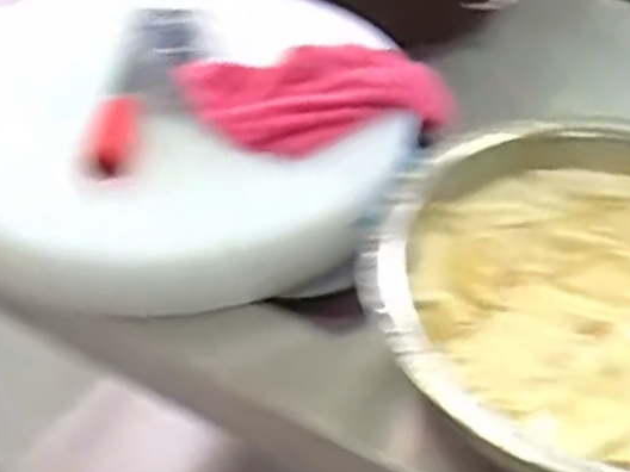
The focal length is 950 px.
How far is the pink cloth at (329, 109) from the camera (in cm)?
89.2
